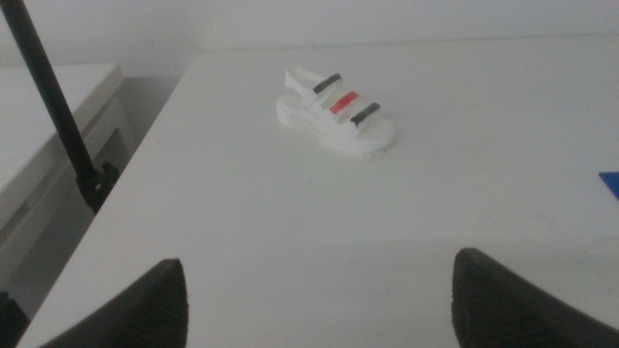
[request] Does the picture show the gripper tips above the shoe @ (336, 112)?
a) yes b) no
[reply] b
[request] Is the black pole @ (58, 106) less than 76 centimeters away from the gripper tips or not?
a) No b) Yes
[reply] b
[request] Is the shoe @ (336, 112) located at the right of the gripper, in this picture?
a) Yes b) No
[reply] a
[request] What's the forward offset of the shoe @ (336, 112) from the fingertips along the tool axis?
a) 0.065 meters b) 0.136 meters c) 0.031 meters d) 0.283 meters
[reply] d
